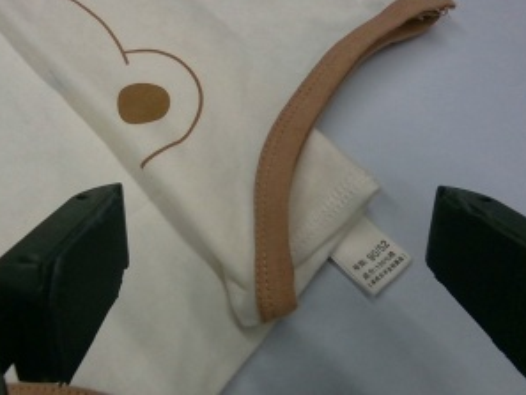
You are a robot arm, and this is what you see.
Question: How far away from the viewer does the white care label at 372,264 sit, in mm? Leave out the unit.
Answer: 130

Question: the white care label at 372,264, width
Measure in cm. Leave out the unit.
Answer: 2.1

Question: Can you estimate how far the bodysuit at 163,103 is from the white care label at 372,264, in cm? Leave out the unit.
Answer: 10.4

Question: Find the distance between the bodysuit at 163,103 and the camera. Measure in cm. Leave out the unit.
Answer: 16.3

